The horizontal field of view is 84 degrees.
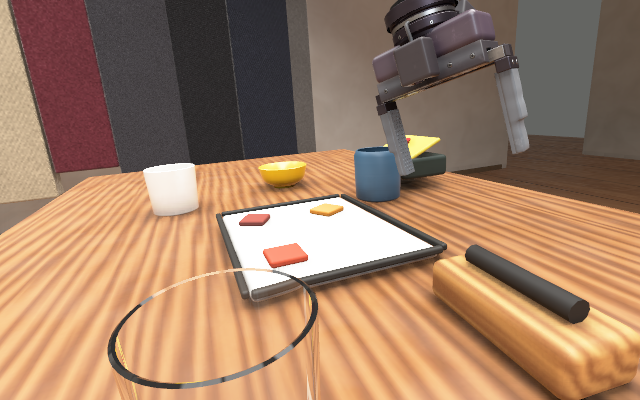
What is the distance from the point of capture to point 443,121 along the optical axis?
422.4 cm

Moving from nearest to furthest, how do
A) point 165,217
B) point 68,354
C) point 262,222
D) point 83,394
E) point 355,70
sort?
point 83,394 < point 68,354 < point 262,222 < point 165,217 < point 355,70

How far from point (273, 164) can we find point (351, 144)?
10.312ft

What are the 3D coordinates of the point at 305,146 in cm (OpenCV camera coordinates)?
(-11.1, -41.1, 271.9)

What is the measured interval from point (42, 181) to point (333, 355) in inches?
102.35

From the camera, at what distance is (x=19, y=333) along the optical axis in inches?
11.50

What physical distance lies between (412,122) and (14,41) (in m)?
3.481

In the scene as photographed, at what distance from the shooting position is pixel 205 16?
2.290m

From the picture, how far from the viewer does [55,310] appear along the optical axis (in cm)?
32.4

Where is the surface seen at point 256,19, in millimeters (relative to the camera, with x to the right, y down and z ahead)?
(-431, -1225, 2400)

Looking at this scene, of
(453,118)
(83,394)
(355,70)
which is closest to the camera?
(83,394)

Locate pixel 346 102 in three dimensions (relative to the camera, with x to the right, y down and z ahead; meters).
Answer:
(0.281, -1.032, 3.744)

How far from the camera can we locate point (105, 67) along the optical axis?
2163 mm

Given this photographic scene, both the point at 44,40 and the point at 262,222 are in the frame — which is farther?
the point at 44,40

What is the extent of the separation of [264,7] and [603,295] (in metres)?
2.596

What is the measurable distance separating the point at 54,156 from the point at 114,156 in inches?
12.75

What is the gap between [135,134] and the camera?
229.9 centimetres

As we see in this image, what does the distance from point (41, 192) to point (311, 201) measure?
2.341m

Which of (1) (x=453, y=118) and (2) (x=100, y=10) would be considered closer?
(2) (x=100, y=10)

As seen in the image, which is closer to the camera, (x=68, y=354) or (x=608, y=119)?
(x=68, y=354)

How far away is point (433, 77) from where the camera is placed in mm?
338

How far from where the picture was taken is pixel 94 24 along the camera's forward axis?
6.882 ft

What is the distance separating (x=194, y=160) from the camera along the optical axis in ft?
8.073
